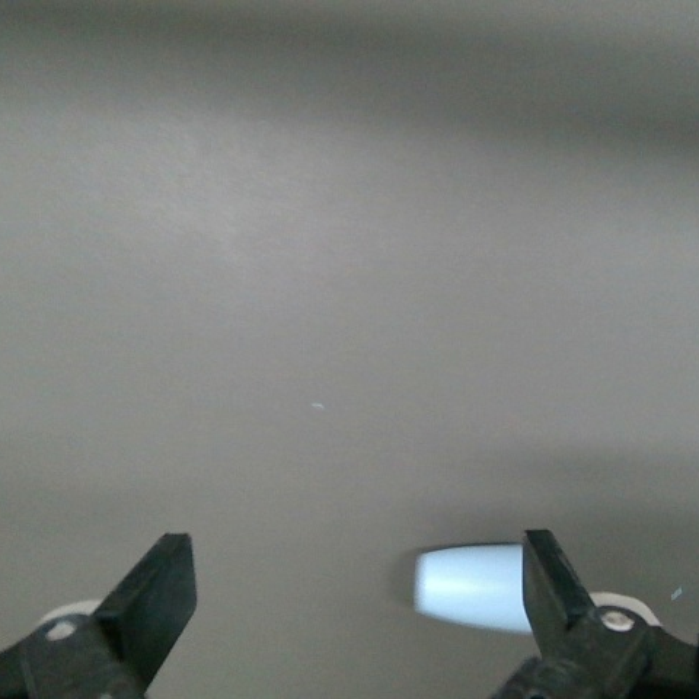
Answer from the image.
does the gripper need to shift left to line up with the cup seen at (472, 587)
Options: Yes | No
No

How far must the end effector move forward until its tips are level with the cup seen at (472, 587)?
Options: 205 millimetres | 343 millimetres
343 millimetres

